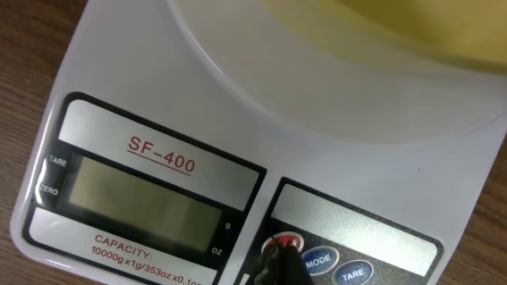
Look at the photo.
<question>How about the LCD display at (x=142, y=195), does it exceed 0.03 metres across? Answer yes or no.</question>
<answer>No</answer>
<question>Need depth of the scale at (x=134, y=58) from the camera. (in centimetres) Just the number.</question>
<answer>9.2</answer>
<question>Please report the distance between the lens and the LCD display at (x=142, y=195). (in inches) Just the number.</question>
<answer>3.9</answer>
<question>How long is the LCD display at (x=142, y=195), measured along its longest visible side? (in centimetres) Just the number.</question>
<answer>5.0</answer>
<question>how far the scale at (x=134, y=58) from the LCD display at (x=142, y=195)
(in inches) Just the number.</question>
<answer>1.8</answer>
